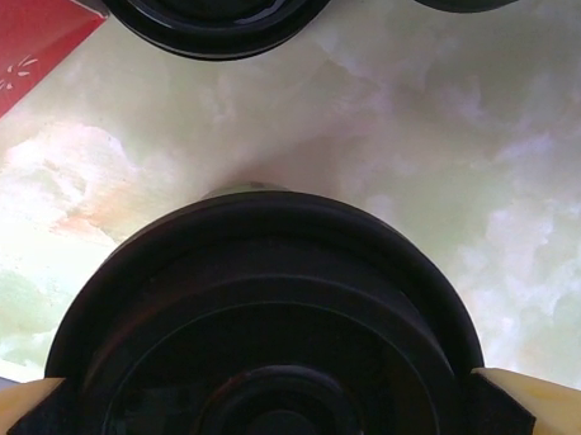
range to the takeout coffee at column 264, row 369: 8.9 centimeters
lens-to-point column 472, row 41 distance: 19.3 centimeters
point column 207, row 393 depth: 9.1 centimeters
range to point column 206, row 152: 19.6 centimeters
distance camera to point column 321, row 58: 19.1 centimeters
